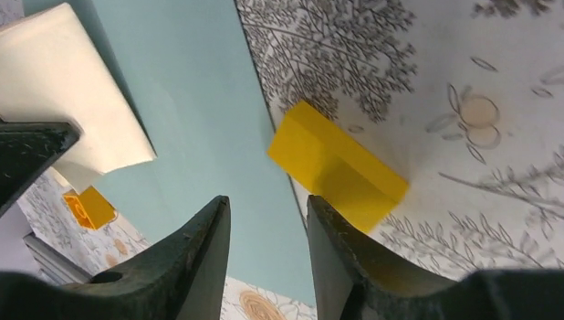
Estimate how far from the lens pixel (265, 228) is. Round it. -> roughly 20 cm
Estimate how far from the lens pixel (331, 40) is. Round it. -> roughly 13 cm
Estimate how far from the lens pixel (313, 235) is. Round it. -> roughly 13 cm
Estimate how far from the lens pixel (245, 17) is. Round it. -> roughly 15 cm
